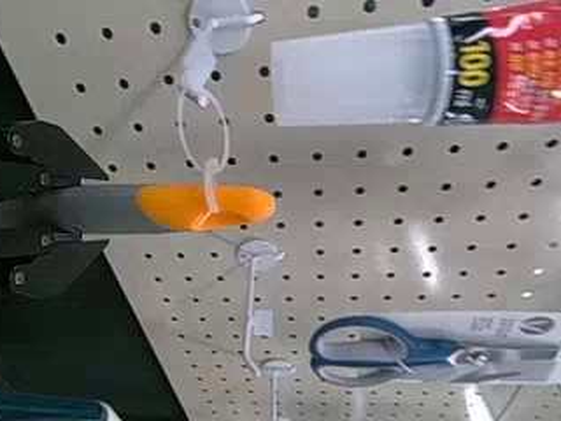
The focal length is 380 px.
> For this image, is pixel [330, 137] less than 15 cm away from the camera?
No
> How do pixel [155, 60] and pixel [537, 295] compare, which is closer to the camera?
pixel [155, 60]
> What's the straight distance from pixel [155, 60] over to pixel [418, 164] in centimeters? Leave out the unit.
17.5
